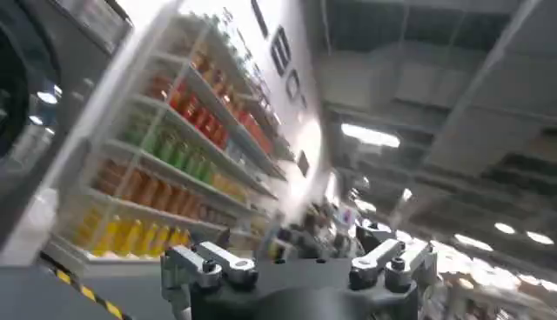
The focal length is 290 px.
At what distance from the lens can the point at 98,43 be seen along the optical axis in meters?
0.789

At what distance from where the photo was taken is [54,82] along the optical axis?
705mm

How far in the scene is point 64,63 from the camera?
71.6 centimetres

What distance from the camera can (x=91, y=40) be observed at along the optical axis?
76.8 cm

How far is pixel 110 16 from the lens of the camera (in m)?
0.804

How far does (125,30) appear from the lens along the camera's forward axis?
86.6cm

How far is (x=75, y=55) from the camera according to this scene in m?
0.736

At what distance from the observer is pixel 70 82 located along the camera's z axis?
741 millimetres

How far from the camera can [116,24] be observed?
828mm
